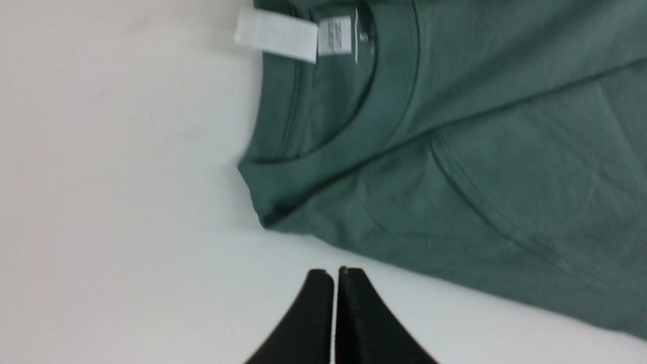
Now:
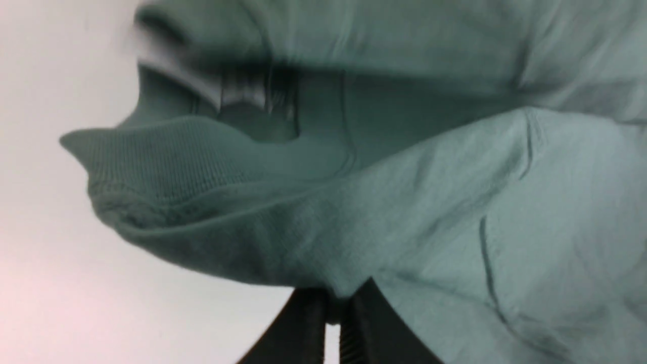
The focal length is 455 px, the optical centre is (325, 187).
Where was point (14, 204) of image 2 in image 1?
[122, 248]
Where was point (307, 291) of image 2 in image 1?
on the gripper
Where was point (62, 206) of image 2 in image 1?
[152, 245]
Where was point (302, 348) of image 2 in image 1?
on the gripper
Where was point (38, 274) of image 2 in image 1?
[143, 300]
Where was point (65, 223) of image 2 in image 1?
[155, 258]
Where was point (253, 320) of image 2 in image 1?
hidden
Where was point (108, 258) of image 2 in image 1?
[188, 282]
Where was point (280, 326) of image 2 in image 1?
on the gripper
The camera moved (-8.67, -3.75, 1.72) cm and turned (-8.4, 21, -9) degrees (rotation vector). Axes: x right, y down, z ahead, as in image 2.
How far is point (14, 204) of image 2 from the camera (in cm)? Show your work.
Match in image 1: (122, 248)
Lens distortion: small
Corrected for the turn = (122, 248) rotated by (8.4, -21, 9) degrees = (-133, 131)
Disparity in x = -133 - 14 = -147 px
Pixels from centre = -133 - 325 = -458 px
Depth = (focal length * move right - pixels from centre * move ahead) / disparity = (455 * (-8.67) - (-458) * 1.72) / (-147) = (-3944.85 - (-787.76)) / (-147) = -3157.09 / (-147) = 21.5 cm
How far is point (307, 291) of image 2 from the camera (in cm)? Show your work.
Match in image 1: it moves with the camera, so can't triangulate
Estimated depth ~ 10.0 cm
